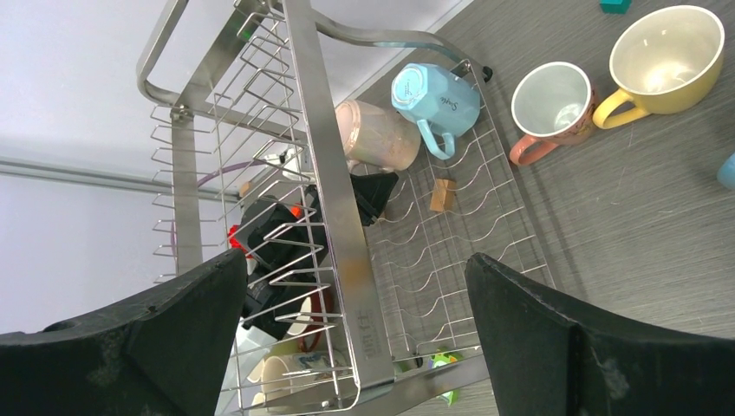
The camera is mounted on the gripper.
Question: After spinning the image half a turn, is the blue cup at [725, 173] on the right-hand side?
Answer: No

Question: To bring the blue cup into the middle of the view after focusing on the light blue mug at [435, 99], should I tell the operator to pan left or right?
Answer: Right

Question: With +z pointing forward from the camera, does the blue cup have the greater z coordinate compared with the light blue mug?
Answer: No

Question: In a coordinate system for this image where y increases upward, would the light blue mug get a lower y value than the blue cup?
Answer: No

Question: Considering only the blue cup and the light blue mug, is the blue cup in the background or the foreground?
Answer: The foreground

